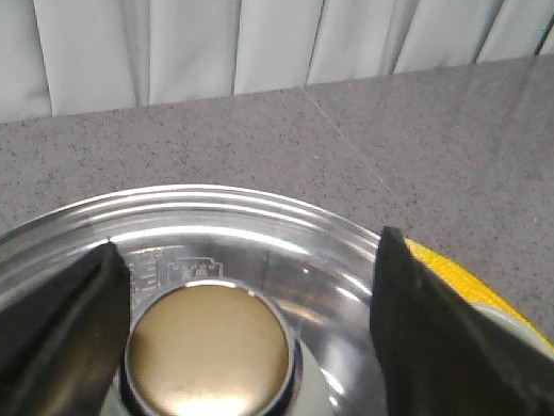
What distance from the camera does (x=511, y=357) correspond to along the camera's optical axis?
7.7 cm

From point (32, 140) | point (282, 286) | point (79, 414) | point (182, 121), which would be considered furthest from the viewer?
point (182, 121)

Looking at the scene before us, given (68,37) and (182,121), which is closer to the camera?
(68,37)

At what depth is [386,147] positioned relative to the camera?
1.761 ft

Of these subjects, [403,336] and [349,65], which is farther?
[349,65]

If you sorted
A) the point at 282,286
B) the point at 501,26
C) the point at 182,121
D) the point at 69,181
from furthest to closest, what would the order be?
1. the point at 501,26
2. the point at 182,121
3. the point at 69,181
4. the point at 282,286

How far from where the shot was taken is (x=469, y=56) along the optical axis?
69.7 cm

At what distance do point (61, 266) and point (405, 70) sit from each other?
552 millimetres

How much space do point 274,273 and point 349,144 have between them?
308 millimetres

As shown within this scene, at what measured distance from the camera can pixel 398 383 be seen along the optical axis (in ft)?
0.33

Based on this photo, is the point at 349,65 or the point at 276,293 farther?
the point at 349,65

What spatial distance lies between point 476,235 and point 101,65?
371 millimetres

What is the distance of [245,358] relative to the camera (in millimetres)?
124

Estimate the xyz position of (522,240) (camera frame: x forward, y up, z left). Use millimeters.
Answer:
(461, -27, -211)

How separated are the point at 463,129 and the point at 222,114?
268mm

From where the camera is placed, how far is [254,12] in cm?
51.5

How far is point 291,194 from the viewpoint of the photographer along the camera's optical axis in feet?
1.52

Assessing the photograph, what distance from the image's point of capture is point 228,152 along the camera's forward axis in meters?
0.50

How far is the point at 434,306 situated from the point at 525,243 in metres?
0.41

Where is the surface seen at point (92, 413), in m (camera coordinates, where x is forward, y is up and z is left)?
(0.095, -0.036, 0.033)

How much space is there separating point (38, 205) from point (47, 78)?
13.1cm

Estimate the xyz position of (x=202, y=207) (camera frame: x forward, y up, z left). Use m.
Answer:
(0.247, 0.000, 0.035)

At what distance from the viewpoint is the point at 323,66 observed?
604mm
